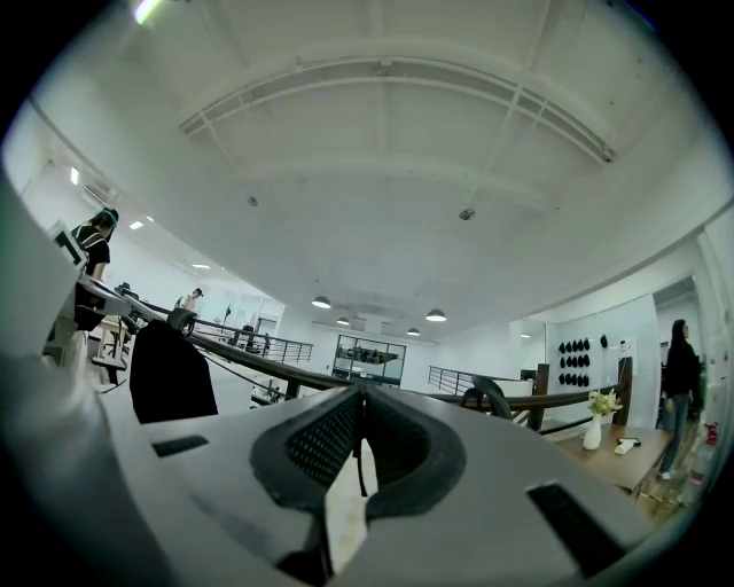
* **the point at column 452, row 292 depth estimate (m):** 4.49
* **the point at column 400, row 149 camera depth (m):** 1.76
* **the point at column 400, row 180 or the point at column 262, row 243 farther away:** point at column 262, row 243
* **the point at column 405, row 236 distance from the point at column 400, row 149 (m):** 1.59
* **camera-to-point at column 266, row 222 distance (m):** 2.93
